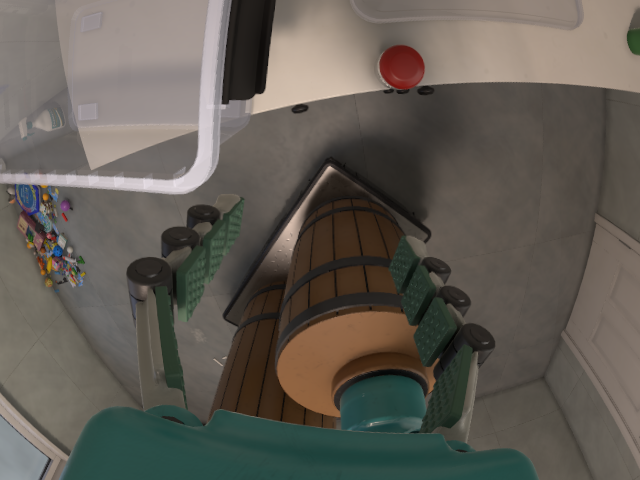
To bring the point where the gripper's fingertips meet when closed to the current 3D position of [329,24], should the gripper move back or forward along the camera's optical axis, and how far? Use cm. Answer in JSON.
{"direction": "forward", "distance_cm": 21.4}

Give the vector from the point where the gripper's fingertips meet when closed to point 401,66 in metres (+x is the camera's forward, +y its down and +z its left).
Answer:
(0.188, -0.223, -0.104)

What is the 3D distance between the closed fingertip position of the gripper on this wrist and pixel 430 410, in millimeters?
92

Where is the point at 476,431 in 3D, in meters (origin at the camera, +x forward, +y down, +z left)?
(1.591, 1.286, -1.051)

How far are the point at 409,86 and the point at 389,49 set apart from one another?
0.055 metres

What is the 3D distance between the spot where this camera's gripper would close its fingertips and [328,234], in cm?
60.8

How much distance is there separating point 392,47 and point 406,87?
0.186ft

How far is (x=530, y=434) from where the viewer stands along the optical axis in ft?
4.636

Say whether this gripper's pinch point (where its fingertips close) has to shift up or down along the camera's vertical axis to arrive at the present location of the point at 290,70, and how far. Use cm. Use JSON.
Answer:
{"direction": "up", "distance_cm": 24.9}

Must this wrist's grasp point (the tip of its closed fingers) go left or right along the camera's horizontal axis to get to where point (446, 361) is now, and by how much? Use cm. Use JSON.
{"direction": "right", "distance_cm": 4.6}

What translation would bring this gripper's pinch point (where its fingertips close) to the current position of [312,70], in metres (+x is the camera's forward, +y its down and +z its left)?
(0.248, -0.248, 0.011)

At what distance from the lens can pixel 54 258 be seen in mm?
1323

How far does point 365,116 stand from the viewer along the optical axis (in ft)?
3.389

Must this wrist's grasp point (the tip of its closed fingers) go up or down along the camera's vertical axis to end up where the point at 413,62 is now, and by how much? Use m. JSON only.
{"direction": "up", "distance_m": 0.229}

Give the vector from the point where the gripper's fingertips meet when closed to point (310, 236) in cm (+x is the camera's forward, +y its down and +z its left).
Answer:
(66.7, -1.2, 2.5)

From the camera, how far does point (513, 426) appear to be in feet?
4.981

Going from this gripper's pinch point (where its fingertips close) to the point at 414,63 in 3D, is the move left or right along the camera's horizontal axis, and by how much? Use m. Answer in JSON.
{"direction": "right", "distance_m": 0.121}

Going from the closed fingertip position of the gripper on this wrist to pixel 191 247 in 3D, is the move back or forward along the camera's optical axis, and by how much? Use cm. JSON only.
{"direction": "back", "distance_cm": 4.7}

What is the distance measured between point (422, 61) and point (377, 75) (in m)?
0.069

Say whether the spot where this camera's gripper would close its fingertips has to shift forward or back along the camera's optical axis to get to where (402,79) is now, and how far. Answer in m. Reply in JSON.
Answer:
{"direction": "forward", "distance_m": 0.195}
